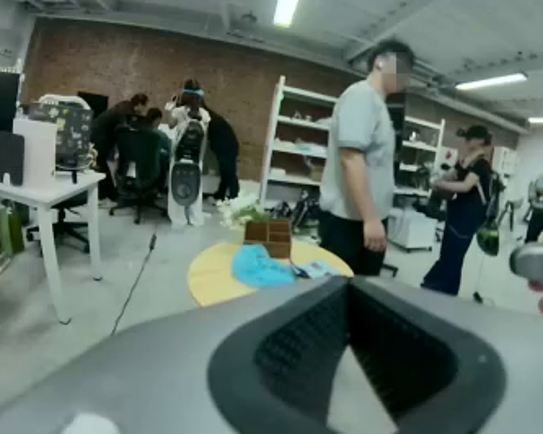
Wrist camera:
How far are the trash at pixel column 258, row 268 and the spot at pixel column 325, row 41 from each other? about 3.95 m
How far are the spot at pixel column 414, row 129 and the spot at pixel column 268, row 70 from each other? about 2.77 m
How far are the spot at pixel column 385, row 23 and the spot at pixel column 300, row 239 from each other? about 2.90 m
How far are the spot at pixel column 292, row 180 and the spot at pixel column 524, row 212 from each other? about 5.42 m
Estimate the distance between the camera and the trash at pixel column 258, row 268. about 0.87 m
